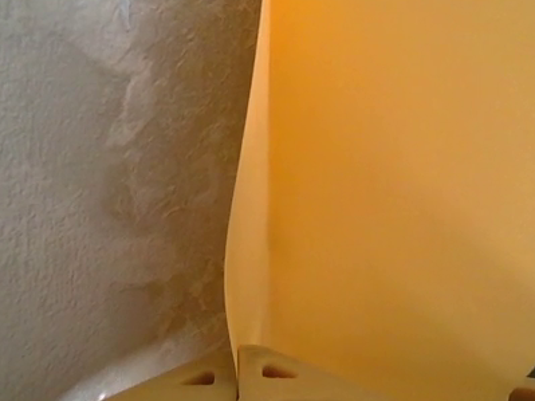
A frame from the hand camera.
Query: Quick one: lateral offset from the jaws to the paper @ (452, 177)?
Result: 4.3 centimetres right
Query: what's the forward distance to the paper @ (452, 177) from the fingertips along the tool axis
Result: 2.4 centimetres
